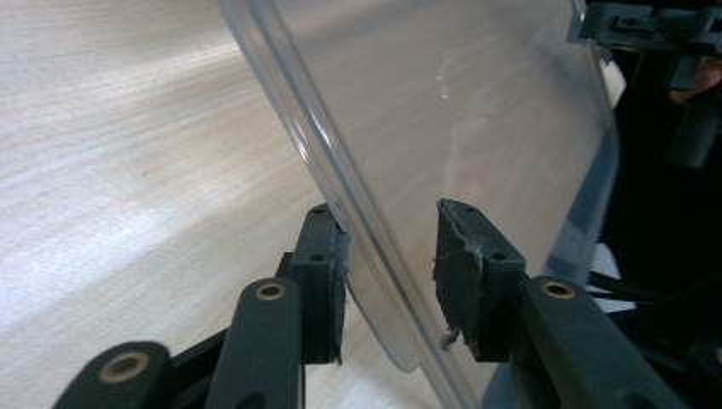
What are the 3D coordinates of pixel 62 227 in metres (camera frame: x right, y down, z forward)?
(-0.072, 0.005, 0.088)

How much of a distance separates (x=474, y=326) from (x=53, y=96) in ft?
0.393

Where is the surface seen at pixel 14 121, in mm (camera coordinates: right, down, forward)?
(-86, -20, 91)

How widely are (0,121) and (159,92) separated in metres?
0.038

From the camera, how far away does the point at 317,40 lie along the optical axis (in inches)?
5.99

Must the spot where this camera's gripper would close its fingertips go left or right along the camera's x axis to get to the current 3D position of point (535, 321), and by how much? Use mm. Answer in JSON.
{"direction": "right", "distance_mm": 19}

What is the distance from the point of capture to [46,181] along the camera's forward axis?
90 mm

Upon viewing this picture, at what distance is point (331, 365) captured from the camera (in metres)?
0.110

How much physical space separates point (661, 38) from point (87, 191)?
1.139ft

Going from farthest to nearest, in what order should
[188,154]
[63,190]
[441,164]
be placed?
[441,164] → [188,154] → [63,190]

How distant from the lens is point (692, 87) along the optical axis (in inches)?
10.99

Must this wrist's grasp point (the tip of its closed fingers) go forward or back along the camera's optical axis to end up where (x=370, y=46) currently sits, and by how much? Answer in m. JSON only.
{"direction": "forward", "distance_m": 0.055}

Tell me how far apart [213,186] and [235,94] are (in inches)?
1.45

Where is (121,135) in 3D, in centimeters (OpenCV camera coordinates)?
(-6.7, -1.9, 10.3)

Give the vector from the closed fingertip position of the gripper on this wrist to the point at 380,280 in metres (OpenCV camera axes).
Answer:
(-0.004, 0.013, -0.011)

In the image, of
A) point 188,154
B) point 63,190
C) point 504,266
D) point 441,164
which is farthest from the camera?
point 441,164

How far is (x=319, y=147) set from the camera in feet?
0.392

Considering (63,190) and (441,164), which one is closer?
(63,190)

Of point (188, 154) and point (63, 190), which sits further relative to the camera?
point (188, 154)

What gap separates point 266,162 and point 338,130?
0.029 metres

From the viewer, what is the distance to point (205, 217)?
0.351 ft

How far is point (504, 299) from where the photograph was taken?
7.2cm

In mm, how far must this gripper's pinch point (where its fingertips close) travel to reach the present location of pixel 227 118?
66

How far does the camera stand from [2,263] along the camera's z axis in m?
0.080

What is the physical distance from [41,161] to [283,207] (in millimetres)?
63

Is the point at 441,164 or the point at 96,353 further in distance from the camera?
the point at 441,164

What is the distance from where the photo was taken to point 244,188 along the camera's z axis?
11.7cm
